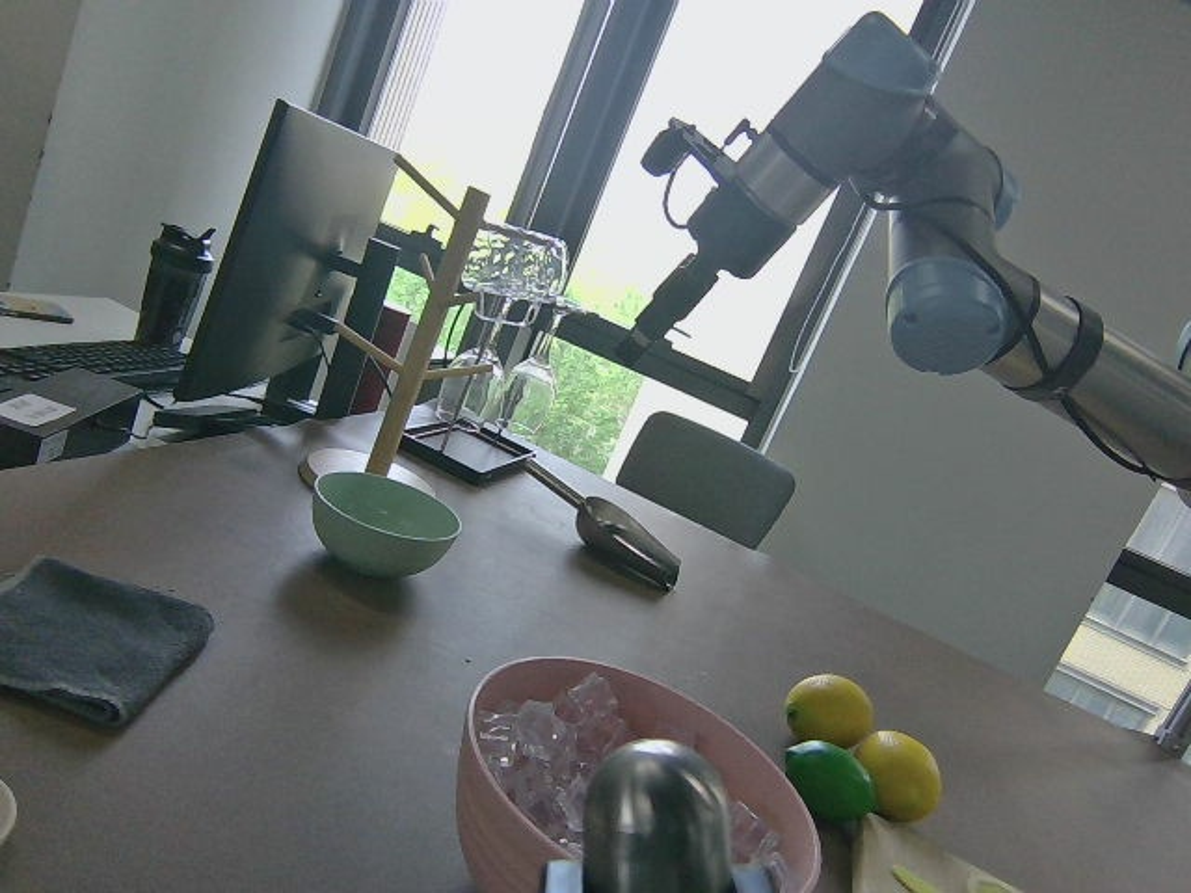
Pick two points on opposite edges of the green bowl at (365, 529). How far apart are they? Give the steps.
Real size ~ 11.6 cm
Opposite edges: (313, 503), (444, 551)
Size in pixels = sqrt((444 - 313)**2 + (551 - 503)**2) = 140 px
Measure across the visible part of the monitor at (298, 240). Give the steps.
Real size ~ 31.9 cm
Opposite edges: (247, 388), (339, 126)
Size in pixels = sqrt((339 - 247)**2 + (388 - 126)**2) = 278 px
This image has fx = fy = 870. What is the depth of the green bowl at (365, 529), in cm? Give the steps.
Depth = focal length * real size / size in pixels = 870 * 11.6 / 140 = 72.1 cm
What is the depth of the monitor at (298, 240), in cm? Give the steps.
Depth = focal length * real size / size in pixels = 870 * 31.9 / 278 = 99.8 cm
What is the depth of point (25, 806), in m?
0.401
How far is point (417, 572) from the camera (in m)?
0.755
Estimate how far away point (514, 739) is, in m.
0.473
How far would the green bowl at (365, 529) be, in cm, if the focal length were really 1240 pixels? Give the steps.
Depth = focal length * real size / size in pixels = 1240 * 11.6 / 140 = 102.7 cm
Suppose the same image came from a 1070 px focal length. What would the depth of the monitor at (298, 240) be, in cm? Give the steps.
Depth = focal length * real size / size in pixels = 1070 * 31.9 / 278 = 122.8 cm
